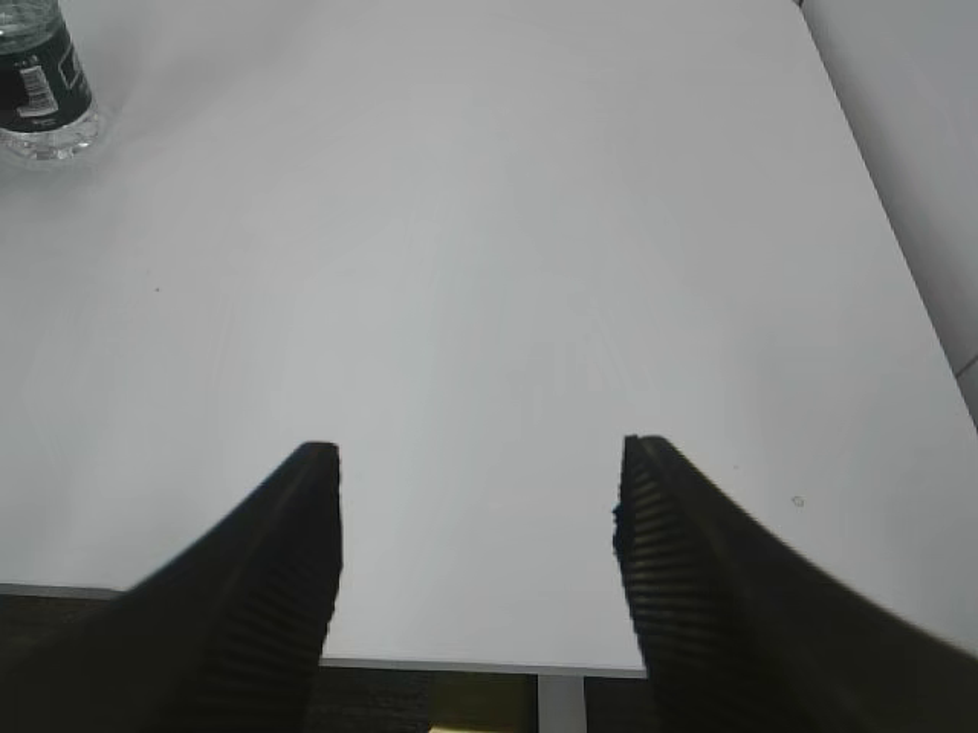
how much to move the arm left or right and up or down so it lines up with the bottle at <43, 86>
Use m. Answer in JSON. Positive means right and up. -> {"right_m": -0.225, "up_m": 0.030}
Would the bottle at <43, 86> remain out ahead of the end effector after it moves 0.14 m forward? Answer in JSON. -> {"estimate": true}
